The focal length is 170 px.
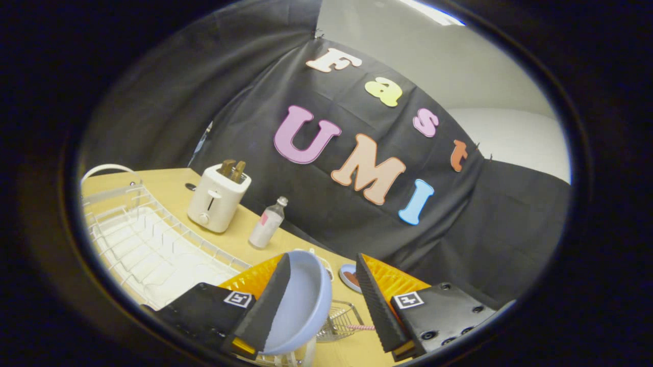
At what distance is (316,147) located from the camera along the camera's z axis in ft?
2.784

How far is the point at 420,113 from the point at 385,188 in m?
0.706

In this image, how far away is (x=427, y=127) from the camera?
954 mm

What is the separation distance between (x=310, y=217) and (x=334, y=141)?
1.585ft

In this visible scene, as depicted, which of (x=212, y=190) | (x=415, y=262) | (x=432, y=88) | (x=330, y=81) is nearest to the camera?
(x=212, y=190)

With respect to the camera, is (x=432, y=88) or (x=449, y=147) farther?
(x=432, y=88)

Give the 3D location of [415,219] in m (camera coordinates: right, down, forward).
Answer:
(0.549, 0.212, 0.946)

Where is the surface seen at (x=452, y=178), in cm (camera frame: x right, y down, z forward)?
(92.8, -10.1, 100.0)

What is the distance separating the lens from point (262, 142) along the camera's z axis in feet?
2.623

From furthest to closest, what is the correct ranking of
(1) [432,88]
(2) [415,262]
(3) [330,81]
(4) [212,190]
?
(1) [432,88] > (2) [415,262] > (3) [330,81] > (4) [212,190]

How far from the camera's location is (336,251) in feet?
2.943

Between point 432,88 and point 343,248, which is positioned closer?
point 343,248

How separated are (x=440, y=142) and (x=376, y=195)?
0.698 m

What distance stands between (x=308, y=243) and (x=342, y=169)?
0.460 m

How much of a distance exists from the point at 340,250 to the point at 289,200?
43.5 centimetres

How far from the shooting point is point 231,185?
391 millimetres

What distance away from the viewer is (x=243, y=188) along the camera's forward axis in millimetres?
431

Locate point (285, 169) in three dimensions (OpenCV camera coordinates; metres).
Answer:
(-0.222, -0.124, 0.838)

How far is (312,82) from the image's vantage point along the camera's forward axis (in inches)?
32.13

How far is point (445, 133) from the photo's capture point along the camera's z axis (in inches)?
38.57

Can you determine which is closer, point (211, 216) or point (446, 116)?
point (211, 216)

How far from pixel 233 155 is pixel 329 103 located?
2.087ft

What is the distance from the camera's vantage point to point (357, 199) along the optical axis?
89.3 centimetres
